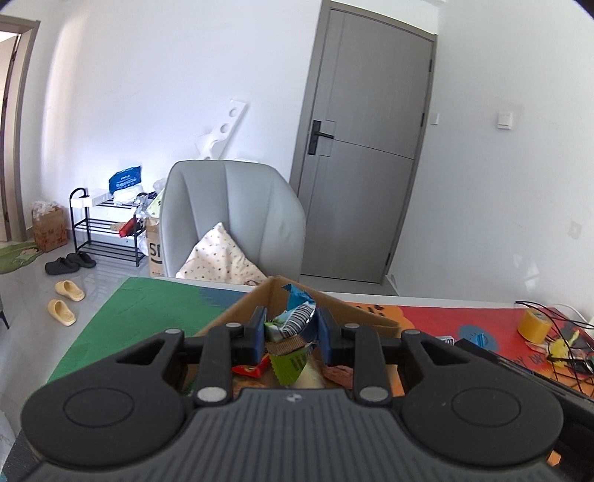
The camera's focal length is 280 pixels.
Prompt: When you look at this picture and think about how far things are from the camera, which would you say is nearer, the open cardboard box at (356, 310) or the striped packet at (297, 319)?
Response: Looks like the striped packet.

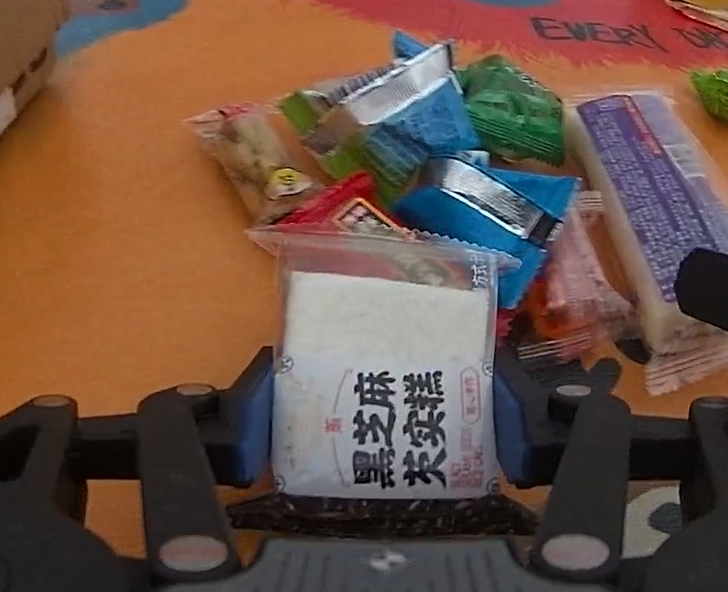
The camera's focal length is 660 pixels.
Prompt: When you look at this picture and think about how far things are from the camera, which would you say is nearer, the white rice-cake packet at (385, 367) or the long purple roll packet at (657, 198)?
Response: Looks like the white rice-cake packet.

